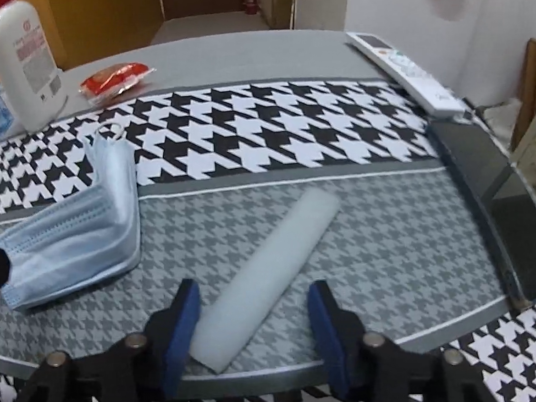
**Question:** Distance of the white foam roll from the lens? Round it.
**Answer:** Relative to the camera, the white foam roll sits at a depth of 12 cm.

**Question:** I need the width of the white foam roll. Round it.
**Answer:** Measured across, the white foam roll comes to 2 cm.

